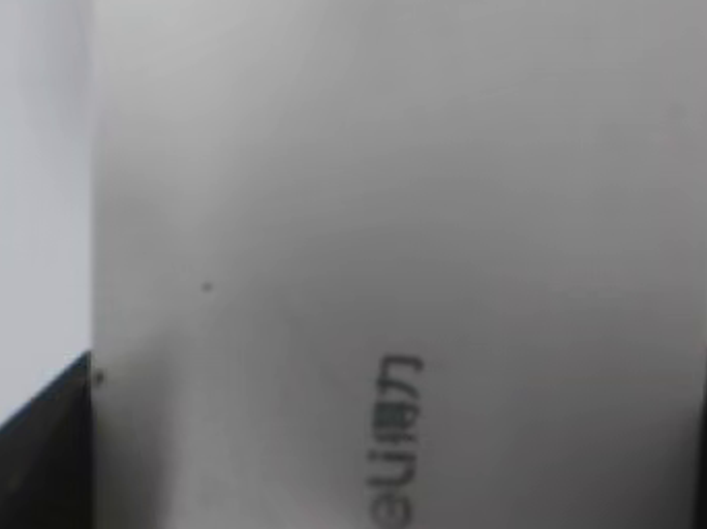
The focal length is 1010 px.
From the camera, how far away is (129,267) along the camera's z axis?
0.099m

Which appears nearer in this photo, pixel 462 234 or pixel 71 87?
pixel 462 234

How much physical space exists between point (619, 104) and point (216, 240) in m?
0.041

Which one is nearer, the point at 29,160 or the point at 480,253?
the point at 480,253

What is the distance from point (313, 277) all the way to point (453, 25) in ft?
0.091

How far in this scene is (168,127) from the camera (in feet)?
0.317

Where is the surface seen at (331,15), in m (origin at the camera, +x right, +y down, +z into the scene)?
(-0.002, -0.023, 0.094)

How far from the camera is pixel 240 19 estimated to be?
0.095 meters

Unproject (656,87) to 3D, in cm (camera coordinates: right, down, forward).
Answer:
(2.9, -1.7, 9.6)

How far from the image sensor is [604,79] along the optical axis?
0.313 ft

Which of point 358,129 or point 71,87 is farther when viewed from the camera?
point 71,87

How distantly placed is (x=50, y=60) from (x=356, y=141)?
0.348 ft

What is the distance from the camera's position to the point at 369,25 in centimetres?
9.4

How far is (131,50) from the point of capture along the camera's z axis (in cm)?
9.6

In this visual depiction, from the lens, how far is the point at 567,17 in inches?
3.71

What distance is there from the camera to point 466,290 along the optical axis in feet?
0.322

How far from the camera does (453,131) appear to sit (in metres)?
0.096

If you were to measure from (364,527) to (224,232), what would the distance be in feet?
0.106

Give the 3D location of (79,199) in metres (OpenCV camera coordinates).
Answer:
(-0.051, -0.012, 0.190)

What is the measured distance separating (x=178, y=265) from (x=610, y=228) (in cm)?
4.2
